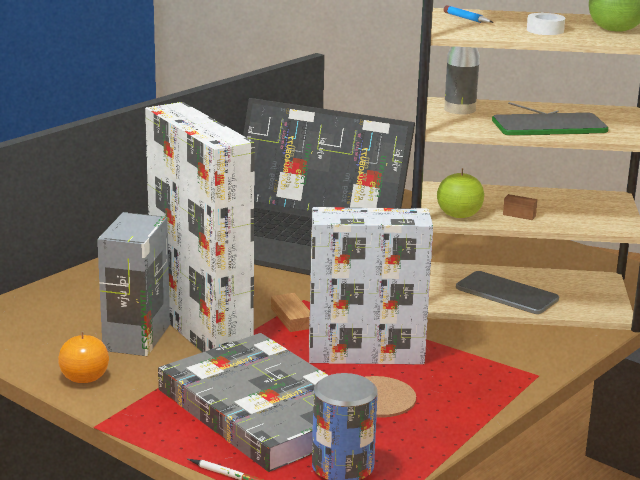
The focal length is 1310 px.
Depth order question: does the spot at (515, 91) come after the bottle at (461, 80) going away from the camera? True or false?
Answer: true
how far away is the can at (344, 427) from the bottle at (461, 80)
[m]
Answer: 0.62 m
Check: the box at (204, 221) nearer than 2.5 m to camera? True or false?
Answer: true
If I'm looking through this camera, how far away is the can at (344, 427), in m?
Answer: 1.49 m
Determine the distance from the spot at (250, 365) to the box at (204, 221). [m]
Answer: 0.20 m
Is the spot at (181, 460) less than 0.8 m from the camera? True or false?
Answer: false
